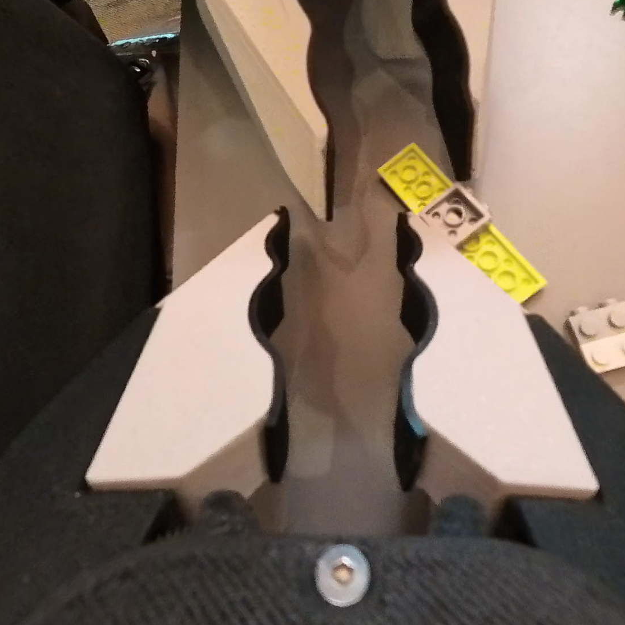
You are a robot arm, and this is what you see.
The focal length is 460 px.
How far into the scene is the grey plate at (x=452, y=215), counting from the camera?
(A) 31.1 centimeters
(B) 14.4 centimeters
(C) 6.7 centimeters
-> B
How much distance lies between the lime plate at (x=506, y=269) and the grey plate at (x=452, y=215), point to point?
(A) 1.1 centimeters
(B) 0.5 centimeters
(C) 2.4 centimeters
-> C
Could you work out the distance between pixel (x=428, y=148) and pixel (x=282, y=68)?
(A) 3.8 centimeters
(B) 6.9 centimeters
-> B
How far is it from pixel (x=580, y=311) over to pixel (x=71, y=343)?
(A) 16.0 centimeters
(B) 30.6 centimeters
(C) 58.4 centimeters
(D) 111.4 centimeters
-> A
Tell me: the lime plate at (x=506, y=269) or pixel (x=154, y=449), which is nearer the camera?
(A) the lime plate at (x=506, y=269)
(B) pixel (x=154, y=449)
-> B
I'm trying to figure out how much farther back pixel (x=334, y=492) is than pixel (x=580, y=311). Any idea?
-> 2.2 centimeters
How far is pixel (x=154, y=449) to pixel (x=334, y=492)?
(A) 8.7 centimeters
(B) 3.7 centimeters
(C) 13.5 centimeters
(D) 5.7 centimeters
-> A
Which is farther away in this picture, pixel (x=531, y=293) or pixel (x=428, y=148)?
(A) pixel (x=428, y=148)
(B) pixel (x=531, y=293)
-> A
